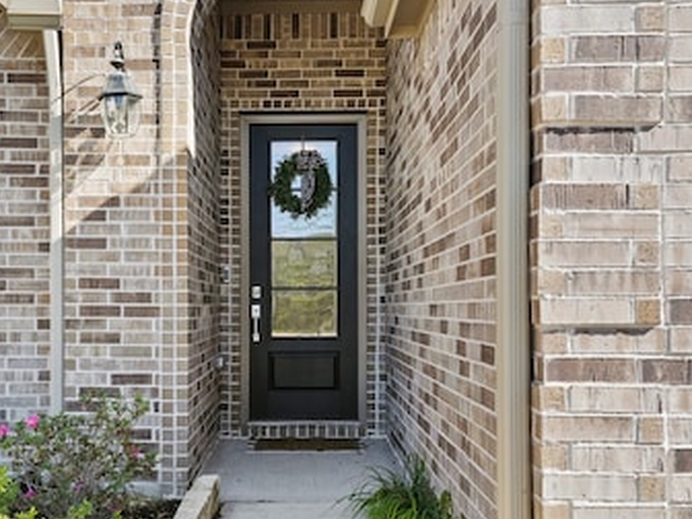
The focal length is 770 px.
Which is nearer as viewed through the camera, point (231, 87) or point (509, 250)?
point (509, 250)

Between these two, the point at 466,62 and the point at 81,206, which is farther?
the point at 81,206

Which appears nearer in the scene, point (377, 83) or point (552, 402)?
point (552, 402)

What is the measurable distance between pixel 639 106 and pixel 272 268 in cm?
429

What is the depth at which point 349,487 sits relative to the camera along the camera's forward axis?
4794 millimetres

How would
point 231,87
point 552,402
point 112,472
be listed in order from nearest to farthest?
1. point 552,402
2. point 112,472
3. point 231,87

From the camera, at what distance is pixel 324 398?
6.29m

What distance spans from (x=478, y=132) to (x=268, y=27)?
3723mm

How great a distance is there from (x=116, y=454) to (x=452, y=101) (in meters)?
2.48

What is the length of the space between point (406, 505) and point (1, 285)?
9.21 feet

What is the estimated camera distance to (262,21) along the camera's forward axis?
6.24 meters

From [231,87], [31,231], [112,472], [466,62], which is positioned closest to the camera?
[466,62]

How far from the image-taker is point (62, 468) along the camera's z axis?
3.82 meters

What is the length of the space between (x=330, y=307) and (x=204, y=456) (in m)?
1.67

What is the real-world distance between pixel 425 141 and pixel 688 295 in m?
2.19

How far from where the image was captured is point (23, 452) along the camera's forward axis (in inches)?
160

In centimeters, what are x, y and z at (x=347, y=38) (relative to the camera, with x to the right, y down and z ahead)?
(0, -176, 626)

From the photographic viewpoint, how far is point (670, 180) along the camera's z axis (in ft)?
7.74

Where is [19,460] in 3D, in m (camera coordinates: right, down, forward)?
(-1.84, 1.13, 4.20)

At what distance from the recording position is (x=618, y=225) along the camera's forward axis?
7.64 feet

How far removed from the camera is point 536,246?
234 centimetres

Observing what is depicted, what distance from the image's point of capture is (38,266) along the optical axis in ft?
15.5

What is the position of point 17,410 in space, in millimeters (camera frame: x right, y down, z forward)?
(-2046, 943, 4659)
